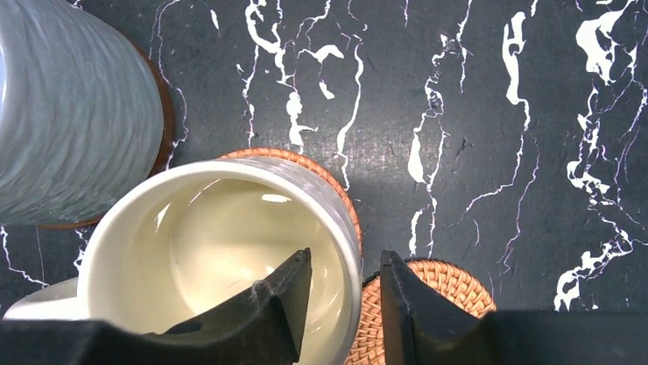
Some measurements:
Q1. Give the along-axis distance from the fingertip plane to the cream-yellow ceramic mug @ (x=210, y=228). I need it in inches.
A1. 1.5 inches

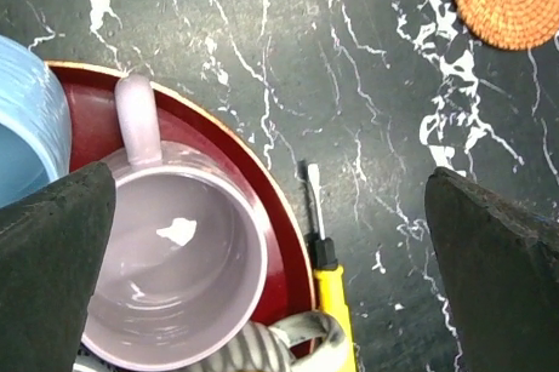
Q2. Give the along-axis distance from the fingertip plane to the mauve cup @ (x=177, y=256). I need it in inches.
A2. 1.4 inches

